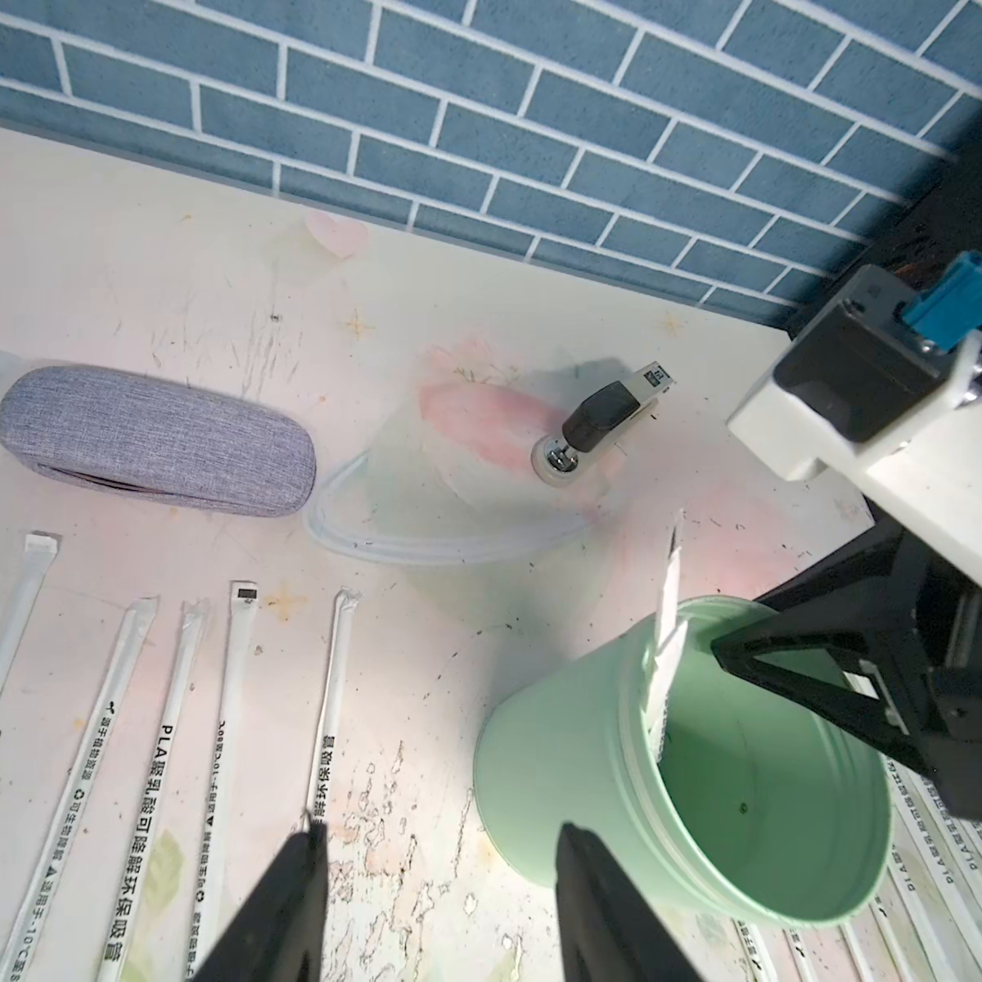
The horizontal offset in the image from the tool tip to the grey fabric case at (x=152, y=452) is fifteen centimetres to the left.
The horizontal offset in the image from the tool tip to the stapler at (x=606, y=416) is twelve centimetres to the right.
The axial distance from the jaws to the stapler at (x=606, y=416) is thirty-one centimetres.
